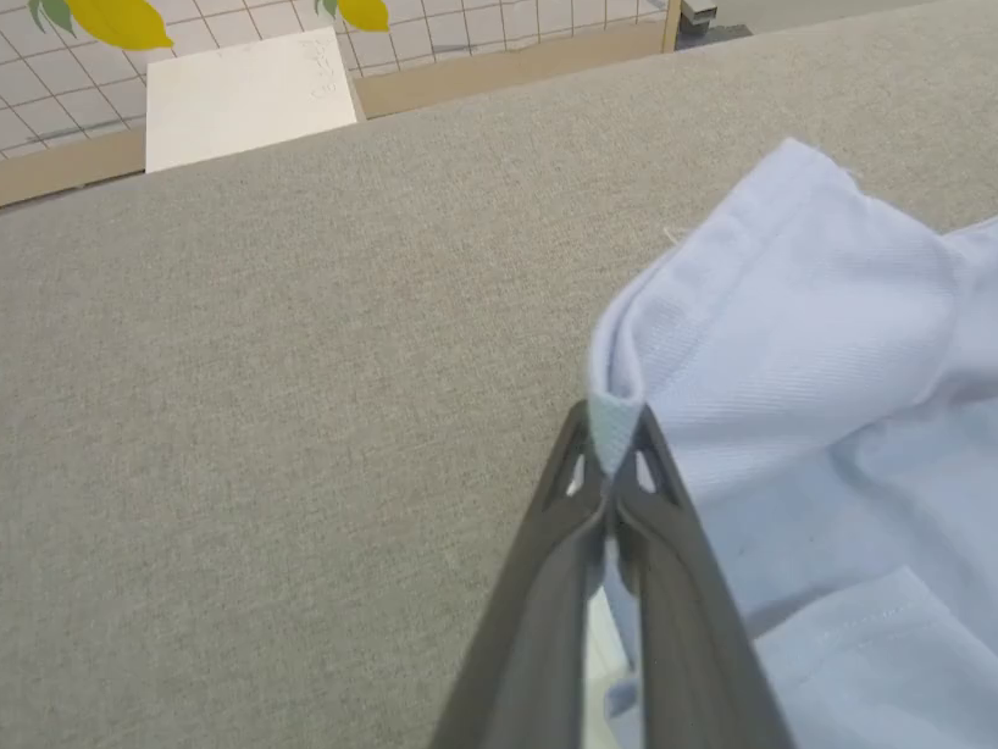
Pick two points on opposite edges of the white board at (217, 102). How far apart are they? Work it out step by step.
True size ≈ 22.2 cm
Edges: (146, 119), (346, 73)
Size in the image = √((346 - 146)² + (119 - 73)²) = 205 px
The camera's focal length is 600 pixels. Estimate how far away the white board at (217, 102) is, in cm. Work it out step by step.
Distance from the camera = focal length · true size / size in the image = 600 · 22.2 / 205 = 65.0 cm
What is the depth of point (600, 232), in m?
0.28
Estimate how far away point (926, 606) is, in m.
0.17
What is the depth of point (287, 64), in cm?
68.3
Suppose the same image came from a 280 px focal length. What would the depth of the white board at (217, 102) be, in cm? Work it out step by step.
Distance from the camera = focal length · true size / size in the image = 280 · 22.2 / 205 = 30.3 cm
